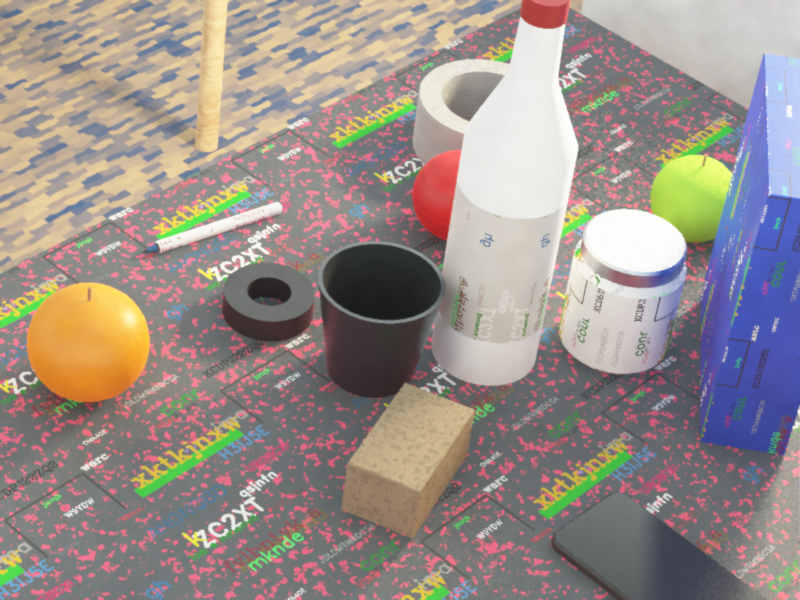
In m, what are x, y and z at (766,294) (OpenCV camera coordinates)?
(0.240, -0.004, 1.415)

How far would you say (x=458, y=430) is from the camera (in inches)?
55.96

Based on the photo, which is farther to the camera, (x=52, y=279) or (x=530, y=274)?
(x=52, y=279)

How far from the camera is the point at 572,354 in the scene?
1.55m

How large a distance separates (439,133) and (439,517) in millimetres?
383

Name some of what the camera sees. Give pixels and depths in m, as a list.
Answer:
- cup (378,295): 1.526 m
- box (407,460): 1.394 m

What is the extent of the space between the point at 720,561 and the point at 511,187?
28.1 cm

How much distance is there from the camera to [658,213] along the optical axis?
1.66 metres

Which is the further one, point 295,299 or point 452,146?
point 452,146

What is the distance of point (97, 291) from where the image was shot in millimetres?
1442

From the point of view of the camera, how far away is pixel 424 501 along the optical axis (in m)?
1.40

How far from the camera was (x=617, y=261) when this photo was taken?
149.4 cm

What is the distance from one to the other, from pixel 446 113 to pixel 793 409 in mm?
388

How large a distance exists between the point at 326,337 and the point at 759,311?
0.969 ft

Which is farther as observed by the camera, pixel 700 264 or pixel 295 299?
pixel 700 264

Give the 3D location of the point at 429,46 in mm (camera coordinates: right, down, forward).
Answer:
(41, -349, 2968)

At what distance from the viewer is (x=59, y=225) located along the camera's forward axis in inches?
101.61

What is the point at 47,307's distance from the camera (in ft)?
4.71
